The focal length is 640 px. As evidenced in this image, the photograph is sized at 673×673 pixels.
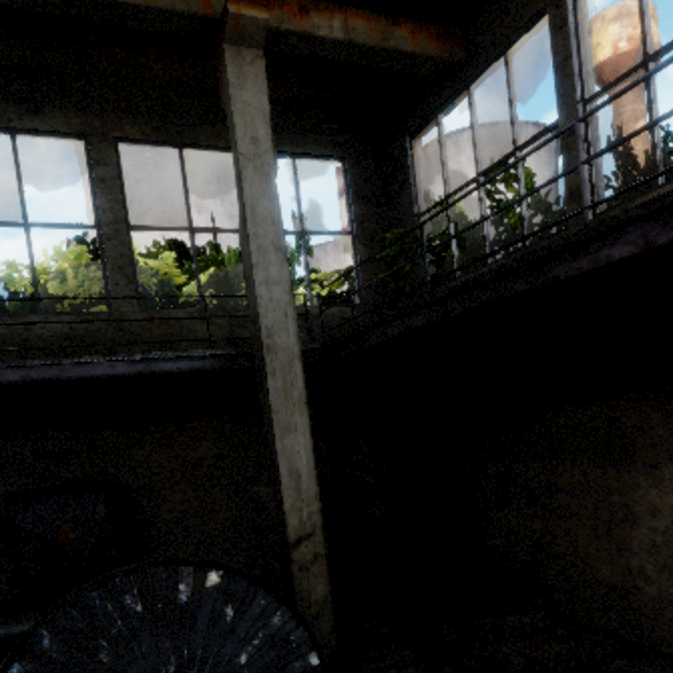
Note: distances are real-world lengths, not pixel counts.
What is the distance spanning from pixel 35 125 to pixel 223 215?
2860 inches

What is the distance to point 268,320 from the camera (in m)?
8.11

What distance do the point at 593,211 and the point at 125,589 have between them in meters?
6.25

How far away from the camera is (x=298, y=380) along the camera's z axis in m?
8.11

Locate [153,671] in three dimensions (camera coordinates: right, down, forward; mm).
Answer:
(-1156, 2148, 3987)

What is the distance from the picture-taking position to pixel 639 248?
3.77 metres

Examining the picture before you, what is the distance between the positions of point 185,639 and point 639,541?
202 inches

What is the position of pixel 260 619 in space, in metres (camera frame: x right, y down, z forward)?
(-0.53, 1.98, 4.30)

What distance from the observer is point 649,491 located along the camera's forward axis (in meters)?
6.53

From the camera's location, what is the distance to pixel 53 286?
15953 mm

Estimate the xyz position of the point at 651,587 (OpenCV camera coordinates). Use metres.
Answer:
(3.56, 2.83, 6.48)

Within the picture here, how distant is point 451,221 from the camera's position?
1045 centimetres

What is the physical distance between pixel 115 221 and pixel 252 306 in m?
3.49

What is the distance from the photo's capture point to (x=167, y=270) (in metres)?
15.2

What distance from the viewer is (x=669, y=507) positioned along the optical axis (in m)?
6.27

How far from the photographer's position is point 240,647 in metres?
4.18
